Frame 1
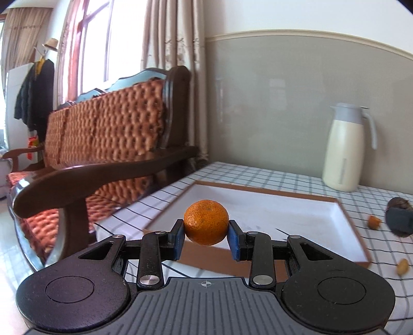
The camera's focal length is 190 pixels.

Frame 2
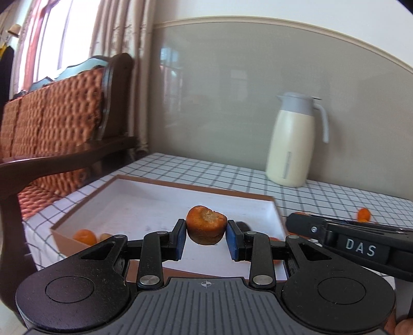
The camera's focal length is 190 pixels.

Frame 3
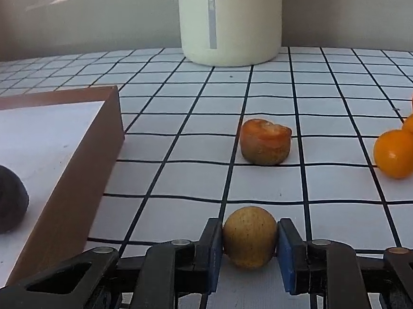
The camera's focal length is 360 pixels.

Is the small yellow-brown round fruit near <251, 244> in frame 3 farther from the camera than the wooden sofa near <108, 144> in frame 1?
No
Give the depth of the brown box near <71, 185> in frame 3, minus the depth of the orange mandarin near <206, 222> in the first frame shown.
2.1 cm
